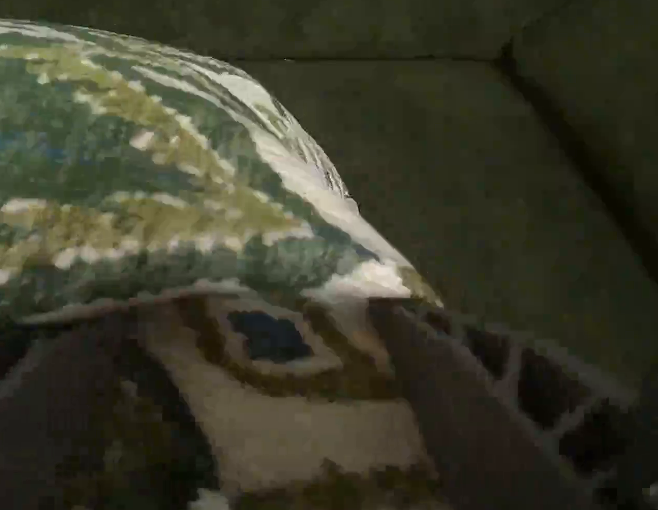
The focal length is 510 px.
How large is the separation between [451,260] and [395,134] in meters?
0.152

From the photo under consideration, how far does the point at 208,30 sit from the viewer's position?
487mm

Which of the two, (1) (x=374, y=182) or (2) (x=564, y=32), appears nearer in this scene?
(1) (x=374, y=182)

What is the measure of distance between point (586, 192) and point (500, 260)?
162mm

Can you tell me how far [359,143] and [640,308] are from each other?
313 millimetres

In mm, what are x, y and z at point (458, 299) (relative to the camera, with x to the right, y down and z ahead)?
(112, 40, 453)

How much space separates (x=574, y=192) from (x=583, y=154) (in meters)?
0.047

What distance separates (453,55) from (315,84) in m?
0.197

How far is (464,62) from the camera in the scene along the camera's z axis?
2.109 ft

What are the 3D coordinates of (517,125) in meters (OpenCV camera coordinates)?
(0.225, -0.148, 0.598)

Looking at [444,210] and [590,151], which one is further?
[590,151]

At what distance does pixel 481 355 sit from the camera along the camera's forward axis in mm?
97

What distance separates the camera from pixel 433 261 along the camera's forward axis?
466mm

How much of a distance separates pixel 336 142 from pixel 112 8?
26.5 centimetres

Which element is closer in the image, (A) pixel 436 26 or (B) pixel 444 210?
(B) pixel 444 210

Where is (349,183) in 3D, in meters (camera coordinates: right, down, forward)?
(0.023, -0.066, 0.487)

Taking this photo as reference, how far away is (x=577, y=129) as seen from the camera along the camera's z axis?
56.2 centimetres

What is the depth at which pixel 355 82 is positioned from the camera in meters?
0.569

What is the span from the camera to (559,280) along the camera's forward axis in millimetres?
490

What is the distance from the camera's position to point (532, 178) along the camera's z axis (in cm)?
55.4

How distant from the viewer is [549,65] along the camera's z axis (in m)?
0.581
